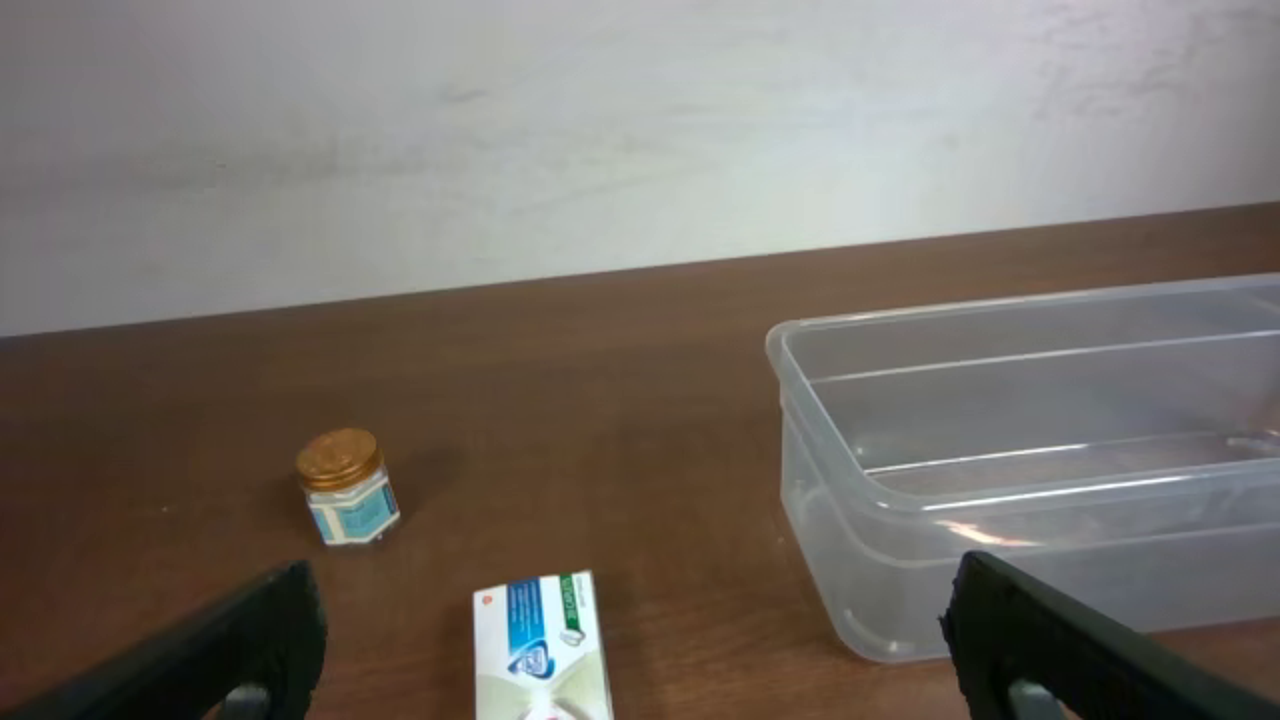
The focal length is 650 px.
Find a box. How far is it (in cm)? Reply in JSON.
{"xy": [541, 651], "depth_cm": 24.9}
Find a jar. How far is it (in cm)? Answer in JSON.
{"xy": [341, 459], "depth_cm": 32.3}
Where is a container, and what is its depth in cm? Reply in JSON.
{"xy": [1043, 431], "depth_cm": 34.7}
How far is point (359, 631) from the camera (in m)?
0.29
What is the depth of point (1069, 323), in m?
0.31
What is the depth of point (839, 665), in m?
0.27
